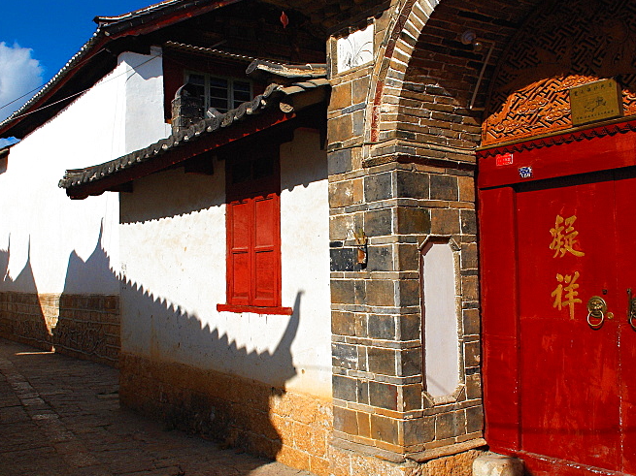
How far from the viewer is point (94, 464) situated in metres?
6.88

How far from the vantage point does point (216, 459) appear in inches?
270

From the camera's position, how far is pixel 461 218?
16.8 feet

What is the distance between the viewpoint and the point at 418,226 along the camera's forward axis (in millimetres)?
4907

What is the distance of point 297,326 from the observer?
6209 mm

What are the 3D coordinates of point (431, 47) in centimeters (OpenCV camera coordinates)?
(82, -137, 483)

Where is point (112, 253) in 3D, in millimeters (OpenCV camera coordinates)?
(-4319, 328, 14429)

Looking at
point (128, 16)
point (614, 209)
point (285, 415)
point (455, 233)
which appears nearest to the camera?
point (614, 209)

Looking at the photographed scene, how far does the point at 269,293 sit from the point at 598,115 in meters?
3.55

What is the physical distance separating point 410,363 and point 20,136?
773 inches

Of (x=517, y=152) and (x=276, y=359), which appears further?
(x=276, y=359)

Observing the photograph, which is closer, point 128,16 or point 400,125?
point 400,125

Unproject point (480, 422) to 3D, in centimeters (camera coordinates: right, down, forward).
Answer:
(123, 139, 505)

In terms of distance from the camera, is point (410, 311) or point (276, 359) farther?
point (276, 359)

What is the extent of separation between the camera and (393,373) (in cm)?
480

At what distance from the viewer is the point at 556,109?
4609 millimetres

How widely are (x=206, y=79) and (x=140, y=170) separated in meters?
5.35

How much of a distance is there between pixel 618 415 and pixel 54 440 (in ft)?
20.9

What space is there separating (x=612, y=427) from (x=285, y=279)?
317cm

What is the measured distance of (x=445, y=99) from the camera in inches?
199

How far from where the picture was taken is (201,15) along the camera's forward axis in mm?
12713

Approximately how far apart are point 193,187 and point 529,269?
459 cm

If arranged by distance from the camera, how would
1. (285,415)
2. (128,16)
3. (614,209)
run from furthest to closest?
(128,16) → (285,415) → (614,209)
